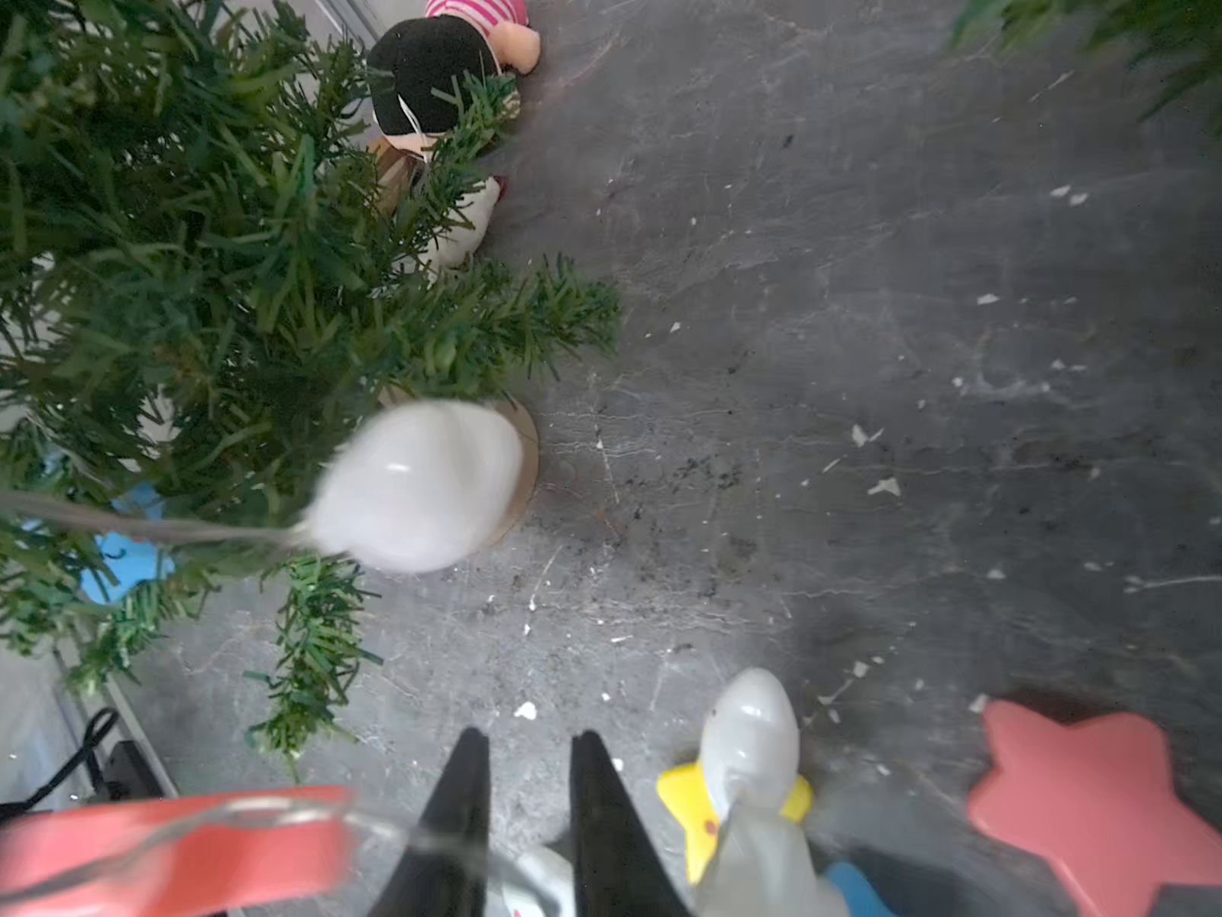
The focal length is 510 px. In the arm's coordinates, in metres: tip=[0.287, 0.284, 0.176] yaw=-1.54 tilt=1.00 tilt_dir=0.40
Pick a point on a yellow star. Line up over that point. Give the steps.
Yellow star: pixel (680, 785)
Spot straight below the gripper: (706, 737)
Offset right in the picture ≈ -0.018 m
Offset up in the picture ≈ -0.017 m
Picture right, in the arm's axes = (cos(yaw), sin(yaw)) = (cos(-1.54), sin(-1.54)) = (0.031, -1.000)
Picture up, in the arm's axes = (-sin(yaw), cos(yaw)) = (1.000, 0.031)
Move = offset right × picture right + offset up × picture up = -0.018 × (0.031, -1.000) + (-0.017) × (1.000, 0.031) = (-0.018, 0.017) m
Target = tip + move = (0.287, 0.284) + (-0.018, 0.017) = (0.269, 0.301) m
Distance to move = √((-0.018)² + 0.017²) = 0.025 m
Already lined up (within 0.02 m)? 0.025 ≥ 0.02, so no
